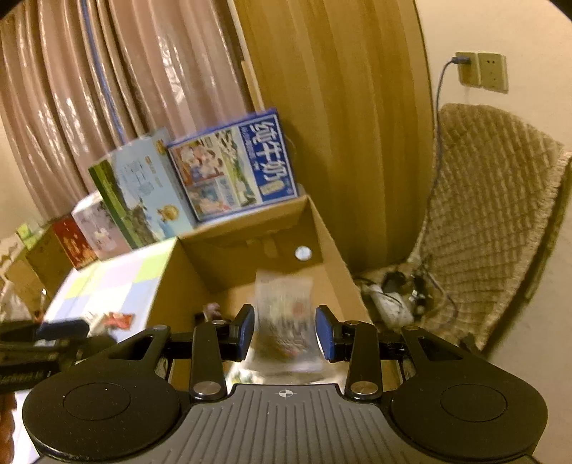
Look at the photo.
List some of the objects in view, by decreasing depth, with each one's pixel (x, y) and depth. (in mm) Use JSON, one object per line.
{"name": "white power strip", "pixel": [395, 313], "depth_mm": 640}
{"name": "red box", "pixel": [74, 243], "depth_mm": 639}
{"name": "blue milk carton box", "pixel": [244, 164], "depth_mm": 611}
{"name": "brown curtain", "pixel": [348, 82], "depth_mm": 601}
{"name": "blue milk carton box", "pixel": [138, 182], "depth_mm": 571}
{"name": "beige quilted chair", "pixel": [491, 207], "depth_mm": 464}
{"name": "red snack wrapper", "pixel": [112, 320], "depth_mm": 442}
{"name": "wall socket", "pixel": [469, 74], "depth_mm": 433}
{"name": "open cardboard box", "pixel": [220, 263], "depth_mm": 425}

